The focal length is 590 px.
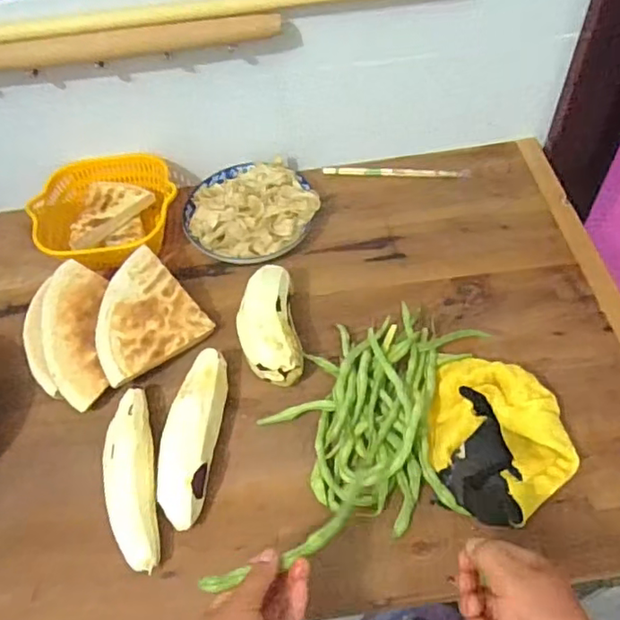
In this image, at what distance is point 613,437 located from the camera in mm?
601

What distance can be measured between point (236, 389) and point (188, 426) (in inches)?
3.22

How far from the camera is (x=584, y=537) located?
1.772ft

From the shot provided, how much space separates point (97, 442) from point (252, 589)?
27.0 centimetres

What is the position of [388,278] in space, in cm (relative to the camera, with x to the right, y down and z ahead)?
(9.9, -4.0, 74.5)

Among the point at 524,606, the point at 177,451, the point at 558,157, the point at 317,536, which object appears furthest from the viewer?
the point at 558,157

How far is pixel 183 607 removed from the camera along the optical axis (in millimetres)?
548

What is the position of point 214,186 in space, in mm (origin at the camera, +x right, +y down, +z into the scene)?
(-129, -167, 796)

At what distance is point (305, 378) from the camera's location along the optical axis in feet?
2.15

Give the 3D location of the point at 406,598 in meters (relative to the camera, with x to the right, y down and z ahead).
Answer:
(0.087, 0.260, 0.530)

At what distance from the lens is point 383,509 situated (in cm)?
56.2

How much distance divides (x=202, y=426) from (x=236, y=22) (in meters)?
0.45

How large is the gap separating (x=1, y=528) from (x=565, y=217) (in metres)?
0.75

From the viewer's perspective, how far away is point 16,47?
25.62 inches

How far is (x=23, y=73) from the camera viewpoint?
0.68 metres

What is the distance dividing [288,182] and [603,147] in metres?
0.48

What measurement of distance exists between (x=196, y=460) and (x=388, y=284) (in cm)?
32.2

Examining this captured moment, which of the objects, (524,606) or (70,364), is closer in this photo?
(524,606)

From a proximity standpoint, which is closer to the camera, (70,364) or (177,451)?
(177,451)

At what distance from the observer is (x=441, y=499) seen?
566mm

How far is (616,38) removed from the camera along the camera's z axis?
29.19 inches

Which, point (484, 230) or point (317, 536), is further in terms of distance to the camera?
point (484, 230)

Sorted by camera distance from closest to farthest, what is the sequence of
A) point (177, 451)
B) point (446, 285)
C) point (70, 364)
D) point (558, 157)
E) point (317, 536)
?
point (317, 536) < point (177, 451) < point (70, 364) < point (446, 285) < point (558, 157)
